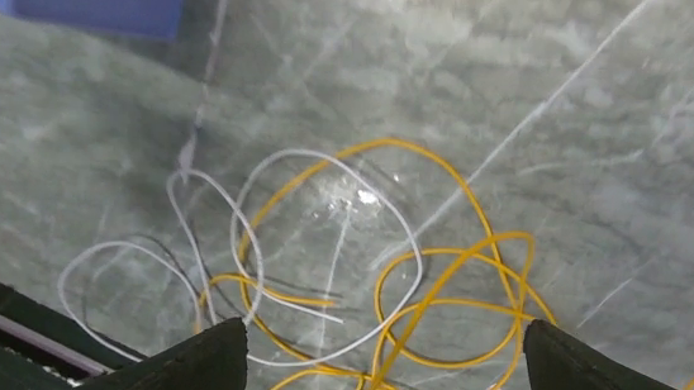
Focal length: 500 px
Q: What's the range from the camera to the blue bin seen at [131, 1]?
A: around 18.0cm
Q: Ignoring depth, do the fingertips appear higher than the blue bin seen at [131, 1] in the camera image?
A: no
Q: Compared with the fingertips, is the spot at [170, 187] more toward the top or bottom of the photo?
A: top
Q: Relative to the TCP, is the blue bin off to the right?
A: no
